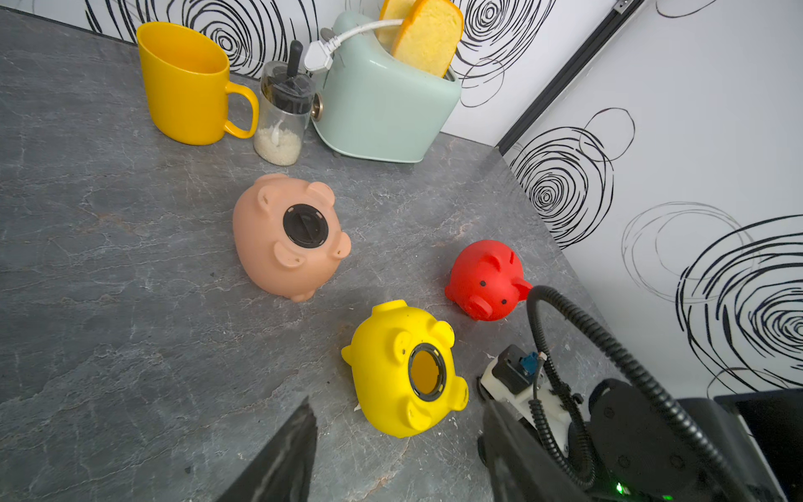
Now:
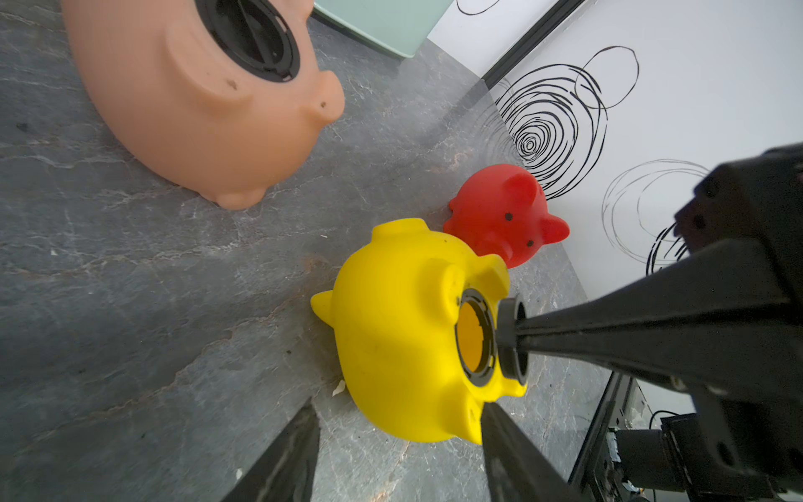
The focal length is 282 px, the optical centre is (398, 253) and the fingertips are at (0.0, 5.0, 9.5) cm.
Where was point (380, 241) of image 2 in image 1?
[375, 316]
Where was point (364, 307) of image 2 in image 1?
[361, 356]
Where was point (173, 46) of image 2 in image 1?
[276, 251]
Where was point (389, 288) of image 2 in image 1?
[371, 345]
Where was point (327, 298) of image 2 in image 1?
[348, 350]
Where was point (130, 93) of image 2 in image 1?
[258, 265]
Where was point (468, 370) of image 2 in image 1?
[419, 392]
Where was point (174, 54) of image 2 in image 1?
[276, 254]
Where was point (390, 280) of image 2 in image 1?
[372, 340]
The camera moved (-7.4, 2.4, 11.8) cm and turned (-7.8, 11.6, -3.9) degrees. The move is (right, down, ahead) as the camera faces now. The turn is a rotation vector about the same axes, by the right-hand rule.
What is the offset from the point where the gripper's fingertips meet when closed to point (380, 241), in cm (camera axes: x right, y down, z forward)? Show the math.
Match in image 1: (375, 316)
Lens distortion: small
Without the rotation = (375, 316) rotated by (7.8, -11.6, 3.9) degrees = (314, 275)
Disparity in x = 314 - 380 = -66 px
Pixels from centre = 314 - 398 = -84 px
Depth = (focal length · move right - pixels from centre · move ahead) / disparity = (282 · (-7.4) - (-84) · 11.8) / (-66) = (-2086.8 - (-991.2)) / (-66) = -1095.6 / (-66) = 16.6 cm
Right of the camera = (x - centre x) · depth / focal length = (380 - 398) · 16.6 / 282 = -1.1 cm
Down from the camera = (y - centre y) · depth / focal length = (241 - 253) · 16.6 / 282 = -0.7 cm
Offset = (right, down, depth) - fingertips = (-1.1, -0.7, 16.6) - (0.0, 5.0, 9.5) = (-1.1, -5.7, 7.1) cm
Between the fingers? no
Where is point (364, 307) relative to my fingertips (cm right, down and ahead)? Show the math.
Match in image 1: (361, 356)
Lens distortion: small
Without the rotation = (361, 356) rotated by (7.8, -11.6, 3.9) degrees = (297, 314)
Disparity in x = 297 - 364 = -67 px
Pixels from centre = 297 - 398 = -101 px
Depth = (focal length · move right - pixels from centre · move ahead) / disparity = (282 · (-7.4) - (-101) · 11.8) / (-67) = (-2086.8 - (-1191.8)) / (-67) = -895 / (-67) = 13.4 cm
Right of the camera ≈ -1.6 cm
Down from the camera ≈ 2.4 cm
Offset = (right, down, depth) - fingertips = (-1.6, 2.4, 13.4) - (0.0, 5.0, 9.5) = (-1.6, -2.6, 3.9) cm
Between the fingers? no
